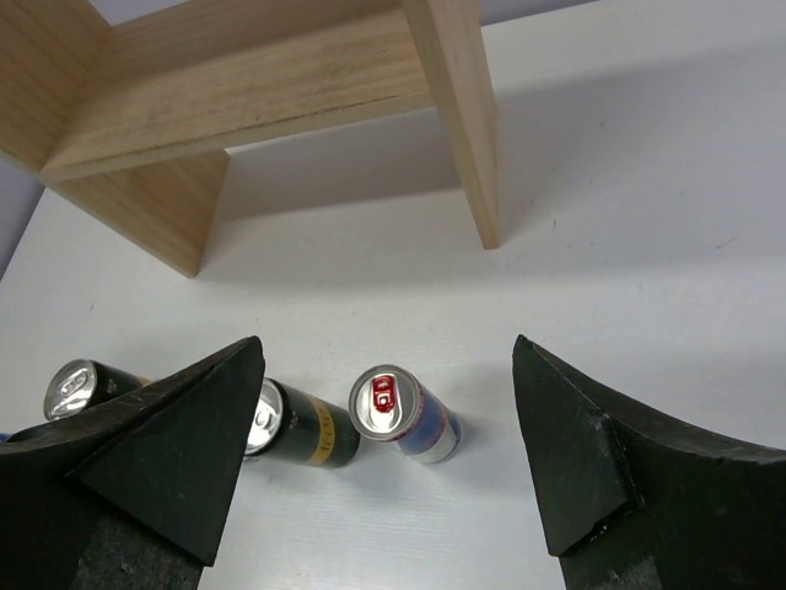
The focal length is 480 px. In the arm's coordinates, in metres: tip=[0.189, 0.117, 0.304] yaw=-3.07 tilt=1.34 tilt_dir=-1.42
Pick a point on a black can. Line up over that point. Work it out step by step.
Black can: pixel (299, 429)
Spot straight below the gripper: (514, 462)
Offset right in the picture ~ -0.137 m
Offset up in the picture ~ 0.014 m
Picture right, in the arm's axes = (cos(yaw), sin(yaw)) = (cos(-3.07), sin(-3.07)) = (-0.997, -0.072)
Picture up, in the arm's axes = (-sin(yaw), cos(yaw)) = (0.072, -0.997)
Move = offset right * picture right + offset up * picture up = -0.137 * (-0.997, -0.072) + 0.014 * (0.072, -0.997) = (0.138, -0.004) m
Target = tip + move = (0.189, 0.117) + (0.138, -0.004) = (0.327, 0.113) m
Distance to move = sqrt(0.138**2 + (-0.004)**2) = 0.138 m
Lined up to begin with (within 0.02 m)? 0.138 >= 0.02, so no
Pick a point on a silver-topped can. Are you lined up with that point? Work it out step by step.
Silver-topped can: pixel (391, 406)
Spot straight below the gripper: (514, 462)
Offset right in the picture ~ -0.061 m
Offset up in the picture ~ 0.023 m
Picture right, in the arm's axes = (cos(yaw), sin(yaw)) = (cos(-3.07), sin(-3.07)) = (-0.997, -0.072)
Picture up, in the arm's axes = (-sin(yaw), cos(yaw)) = (0.072, -0.997)
Move = offset right * picture right + offset up * picture up = -0.061 * (-0.997, -0.072) + 0.023 * (0.072, -0.997) = (0.062, -0.019) m
Target = tip + move = (0.189, 0.117) + (0.062, -0.019) = (0.251, 0.098) m
Distance to move = sqrt(0.062**2 + (-0.019)**2) = 0.065 m
Lined up (within 0.02 m)? 0.065 >= 0.02, so no
